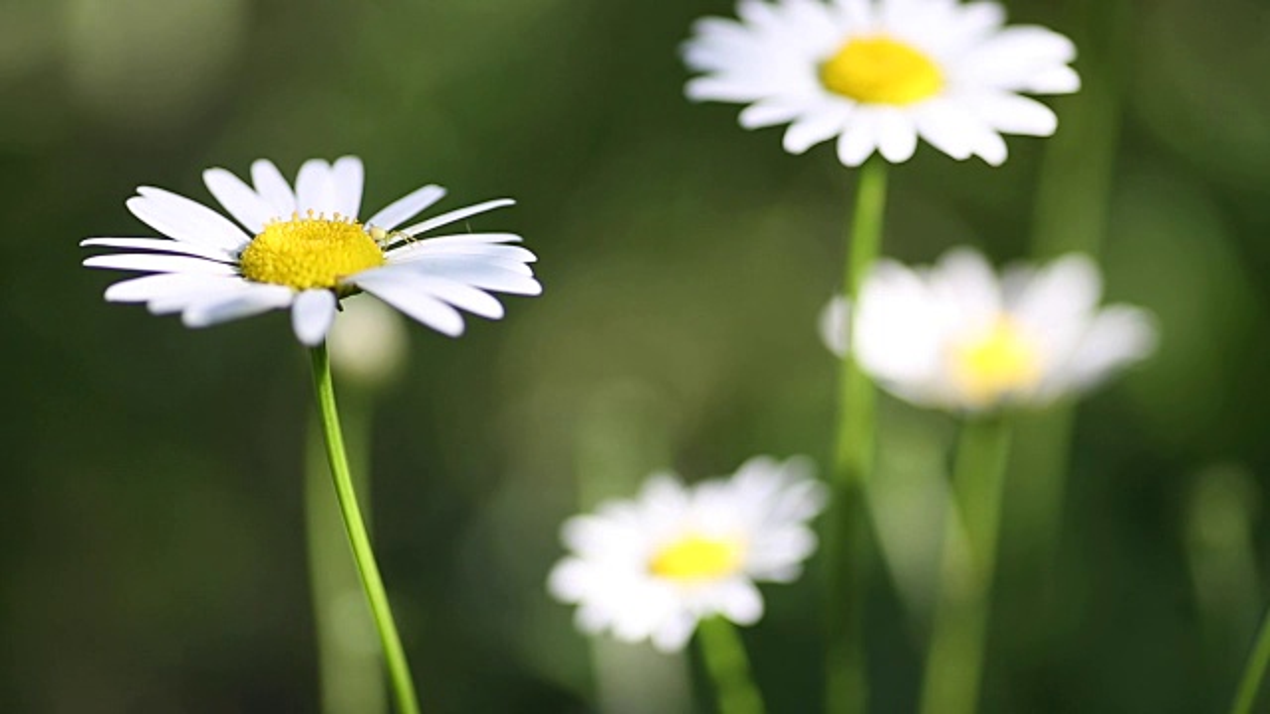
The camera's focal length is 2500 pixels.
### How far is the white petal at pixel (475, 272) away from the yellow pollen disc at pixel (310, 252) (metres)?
0.017m or so.

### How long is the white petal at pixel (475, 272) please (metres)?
0.016m.

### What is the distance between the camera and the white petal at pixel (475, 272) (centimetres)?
It's roughly 24.5cm from the lens.

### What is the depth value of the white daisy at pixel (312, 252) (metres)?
That's 0.248m.

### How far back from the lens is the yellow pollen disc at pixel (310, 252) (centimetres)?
Roughly 24.8cm.

